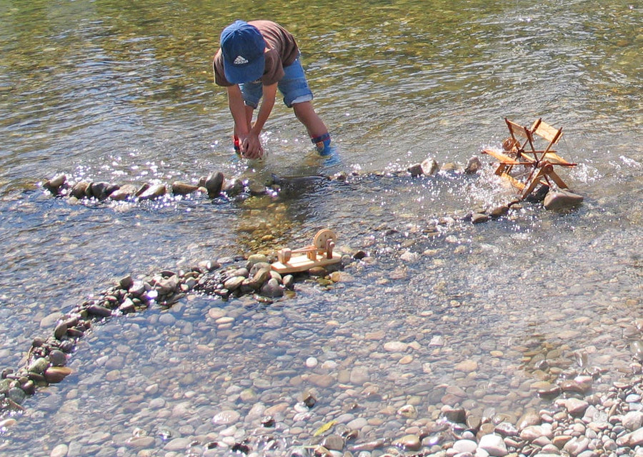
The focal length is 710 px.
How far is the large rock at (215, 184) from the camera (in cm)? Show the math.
Opposite edges: (217, 171), (210, 197)
Real size: about 28.4 cm
Size in the image = sqrt((217 - 210)^2 + (197 - 171)^2) = 27 px
Depth = focal length * real size / size in the image = 710 * 28.4 / 27 = 746.8 cm
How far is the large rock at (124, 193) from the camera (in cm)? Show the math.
Opposite edges: (111, 199), (135, 185)
Real size: about 29.5 cm
Size in the image = sqrt((135 - 111)^2 + (199 - 185)^2) = 28 px
Depth = focal length * real size / size in the image = 710 * 29.5 / 28 = 748.0 cm
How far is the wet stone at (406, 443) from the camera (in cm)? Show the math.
Opposite edges: (394, 441), (421, 442)
Real size: about 15.4 cm
Size in the image = sqrt((421 - 394)^2 + (442 - 441)^2) = 27 px
Depth = focal length * real size / size in the image = 710 * 15.4 / 27 = 405.0 cm
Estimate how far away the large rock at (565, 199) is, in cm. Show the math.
Opposite edges: (543, 200), (583, 200)
Real size: about 35.5 cm
Size in the image = 583 - 543 = 40 px
Depth = focal length * real size / size in the image = 710 * 35.5 / 40 = 630.1 cm
